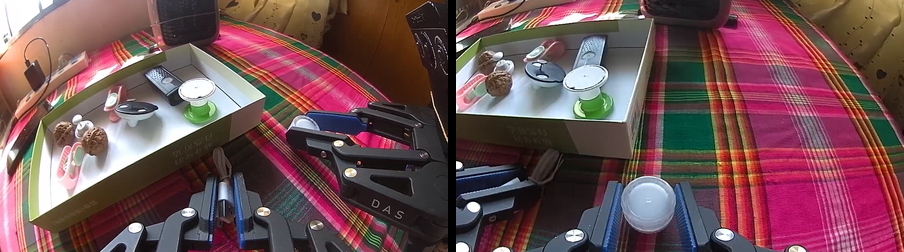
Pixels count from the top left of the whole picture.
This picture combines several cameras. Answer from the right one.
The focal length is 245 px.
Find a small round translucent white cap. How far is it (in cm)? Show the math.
Location: (648, 208)
Edges: (649, 175), (649, 233)
Size in the image = 233 - 175 = 58 px
True size ≈ 2.9 cm
Depth = focal length × true size / size in the image = 245 × 2.9 / 58 = 12.2 cm
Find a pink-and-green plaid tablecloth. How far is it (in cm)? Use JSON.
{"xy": [787, 107], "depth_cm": 18.4}
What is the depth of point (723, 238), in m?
0.076
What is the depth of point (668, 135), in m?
0.172
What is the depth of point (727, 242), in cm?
7.3
